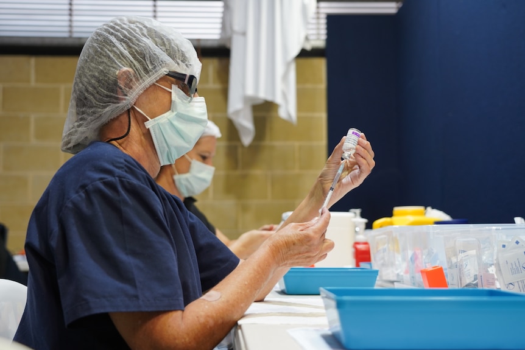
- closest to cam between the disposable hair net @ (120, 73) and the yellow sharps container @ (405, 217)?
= disposable hair net
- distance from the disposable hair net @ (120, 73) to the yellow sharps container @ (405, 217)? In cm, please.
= 82.5
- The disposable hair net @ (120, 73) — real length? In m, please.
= 0.269
